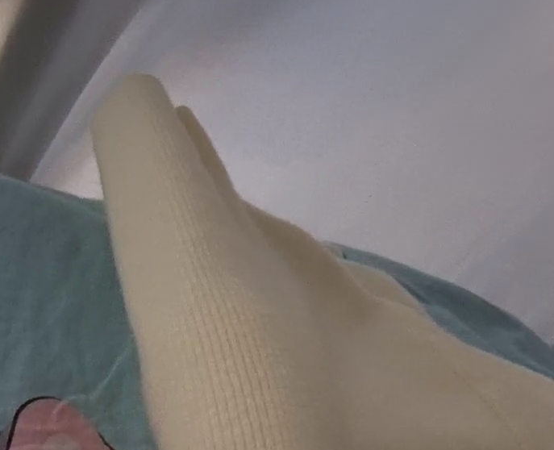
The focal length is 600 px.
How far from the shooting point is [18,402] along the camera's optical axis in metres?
0.172

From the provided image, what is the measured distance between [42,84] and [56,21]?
38 millimetres

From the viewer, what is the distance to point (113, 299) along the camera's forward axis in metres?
0.228

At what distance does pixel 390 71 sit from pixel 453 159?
3.77 inches

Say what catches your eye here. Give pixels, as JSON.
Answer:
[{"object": "cream knitted garment", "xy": [264, 375]}]

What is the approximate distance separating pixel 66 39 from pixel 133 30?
3.5 cm

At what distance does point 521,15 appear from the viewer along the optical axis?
338 mm

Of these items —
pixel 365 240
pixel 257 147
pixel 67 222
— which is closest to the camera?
pixel 67 222

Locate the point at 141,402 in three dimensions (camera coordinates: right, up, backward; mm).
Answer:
(-47, -61, -200)

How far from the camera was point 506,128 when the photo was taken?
405mm

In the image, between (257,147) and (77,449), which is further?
(257,147)

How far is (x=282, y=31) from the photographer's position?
1.063ft

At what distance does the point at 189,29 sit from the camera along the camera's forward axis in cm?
31.0

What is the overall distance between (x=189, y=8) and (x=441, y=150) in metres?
0.201

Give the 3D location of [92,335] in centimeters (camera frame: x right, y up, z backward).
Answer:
(-6.7, -3.9, -20.9)

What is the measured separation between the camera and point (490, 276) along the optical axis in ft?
1.718

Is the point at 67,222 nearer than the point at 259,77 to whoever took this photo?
Yes

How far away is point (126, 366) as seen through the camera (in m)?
0.208
